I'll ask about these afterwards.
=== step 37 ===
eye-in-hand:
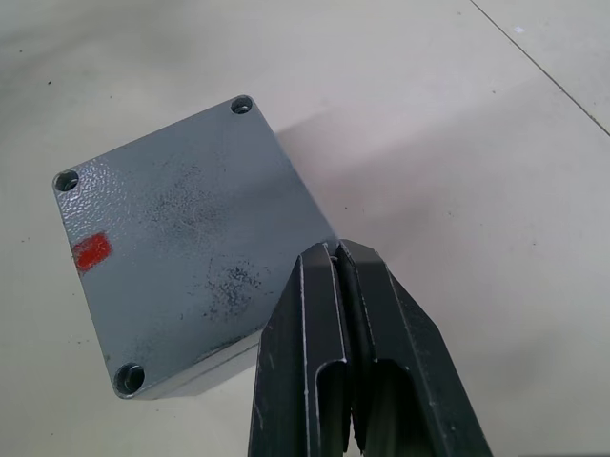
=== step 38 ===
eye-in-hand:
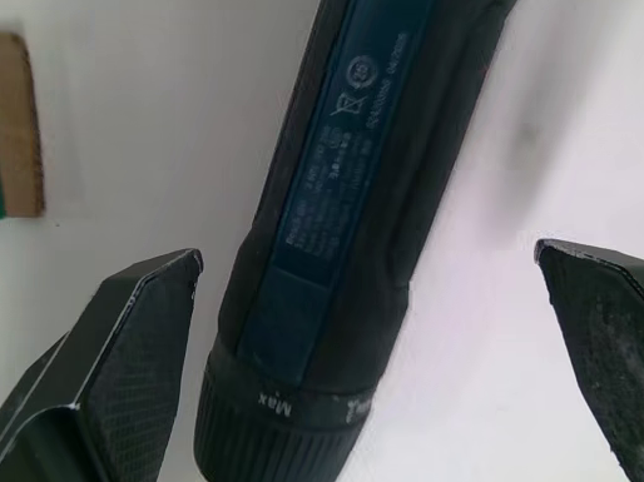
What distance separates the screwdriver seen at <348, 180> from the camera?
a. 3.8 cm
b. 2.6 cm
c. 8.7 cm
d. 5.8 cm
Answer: c
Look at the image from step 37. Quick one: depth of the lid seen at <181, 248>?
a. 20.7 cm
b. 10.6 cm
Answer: b
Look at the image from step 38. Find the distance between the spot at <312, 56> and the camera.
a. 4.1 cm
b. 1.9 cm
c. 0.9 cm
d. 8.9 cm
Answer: d
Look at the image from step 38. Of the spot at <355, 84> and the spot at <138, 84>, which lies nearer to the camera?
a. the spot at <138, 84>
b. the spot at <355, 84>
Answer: b
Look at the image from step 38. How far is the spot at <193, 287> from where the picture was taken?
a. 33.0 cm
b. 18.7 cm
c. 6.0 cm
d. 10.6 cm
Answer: d
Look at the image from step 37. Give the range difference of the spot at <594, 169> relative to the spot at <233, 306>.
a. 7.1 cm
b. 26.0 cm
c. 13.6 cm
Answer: a
